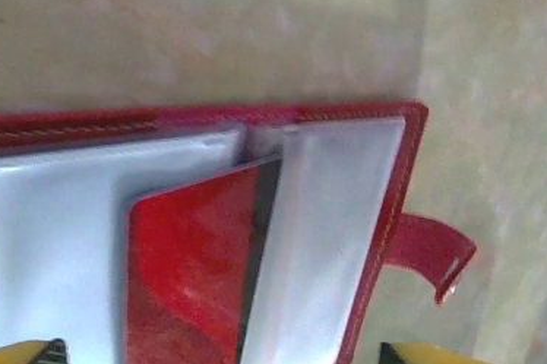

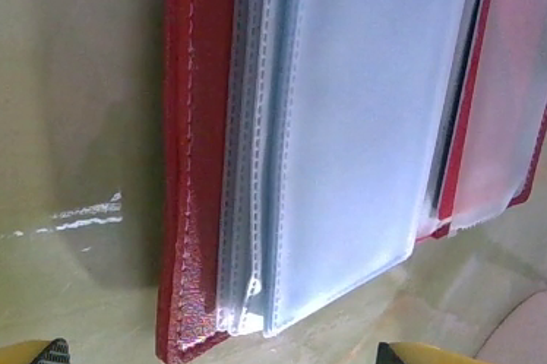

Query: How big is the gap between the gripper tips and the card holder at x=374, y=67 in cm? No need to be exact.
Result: 6 centimeters.
